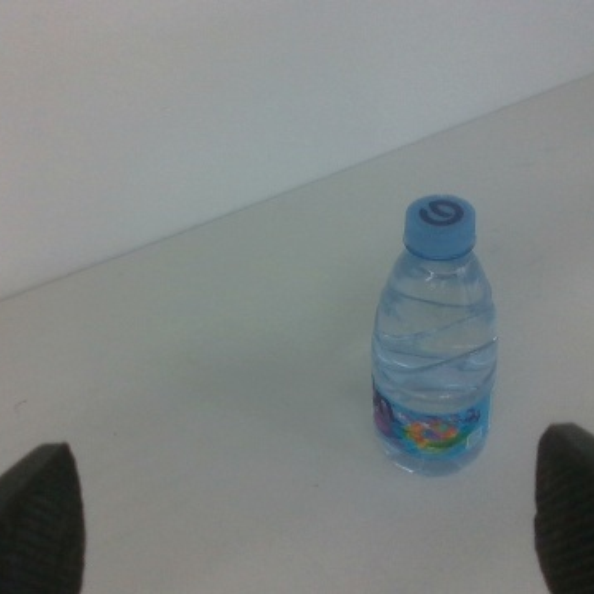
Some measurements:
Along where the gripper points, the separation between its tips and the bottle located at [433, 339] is 0.21 m.
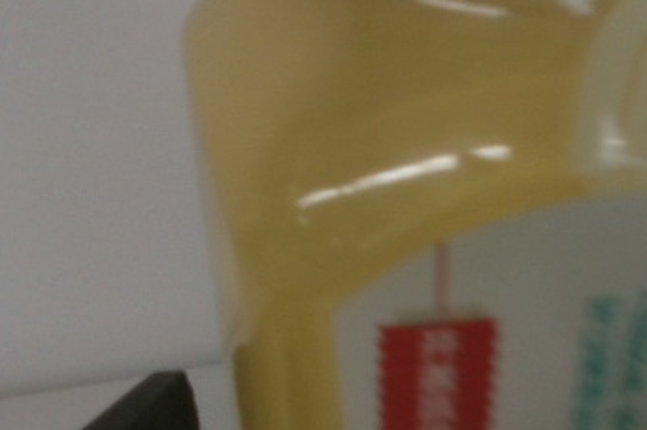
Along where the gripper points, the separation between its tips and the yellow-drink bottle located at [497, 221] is 0.12 m.
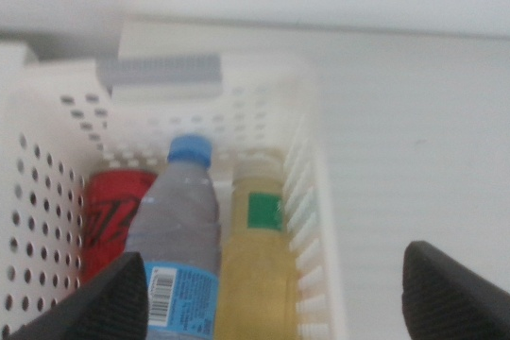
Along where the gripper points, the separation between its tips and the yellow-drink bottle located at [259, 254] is 0.15 m.
